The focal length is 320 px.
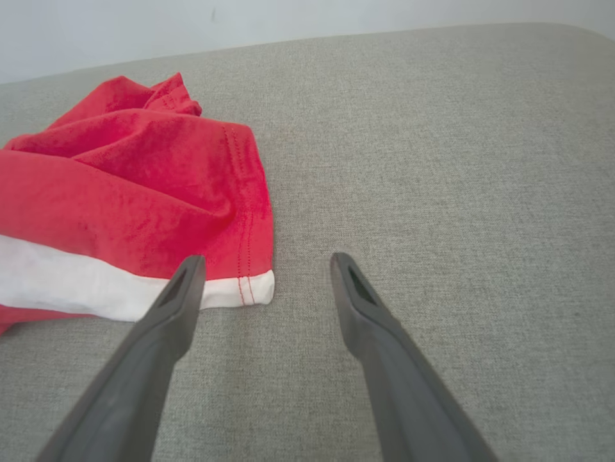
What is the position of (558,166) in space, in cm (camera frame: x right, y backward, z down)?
(15.6, -20.9, -4.0)

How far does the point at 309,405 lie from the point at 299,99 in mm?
228

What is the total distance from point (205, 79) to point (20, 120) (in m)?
0.189

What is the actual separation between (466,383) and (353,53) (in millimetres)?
306

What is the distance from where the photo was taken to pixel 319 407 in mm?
135

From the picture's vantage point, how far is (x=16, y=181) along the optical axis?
135mm

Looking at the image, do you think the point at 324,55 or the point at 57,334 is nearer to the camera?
the point at 57,334

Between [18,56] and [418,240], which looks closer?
[418,240]

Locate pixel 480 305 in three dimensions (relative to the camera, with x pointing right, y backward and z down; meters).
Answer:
(0.084, -0.157, 0.037)

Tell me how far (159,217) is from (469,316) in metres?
0.159

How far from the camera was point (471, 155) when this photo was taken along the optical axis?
216mm

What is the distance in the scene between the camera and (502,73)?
0.284 m

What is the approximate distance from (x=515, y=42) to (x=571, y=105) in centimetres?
11.8

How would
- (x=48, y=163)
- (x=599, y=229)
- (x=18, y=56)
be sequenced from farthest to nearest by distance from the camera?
(x=18, y=56)
(x=599, y=229)
(x=48, y=163)

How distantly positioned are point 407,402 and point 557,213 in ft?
0.579

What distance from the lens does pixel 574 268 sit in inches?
6.56

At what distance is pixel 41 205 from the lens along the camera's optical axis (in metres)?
0.135

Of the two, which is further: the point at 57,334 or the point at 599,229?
the point at 599,229

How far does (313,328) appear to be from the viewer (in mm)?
154

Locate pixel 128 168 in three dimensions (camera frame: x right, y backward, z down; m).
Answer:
(-0.092, -0.155, -0.032)

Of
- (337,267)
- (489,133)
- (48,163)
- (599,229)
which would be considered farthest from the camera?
(489,133)

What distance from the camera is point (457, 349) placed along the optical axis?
14.6 cm

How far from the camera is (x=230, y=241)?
6.65 inches
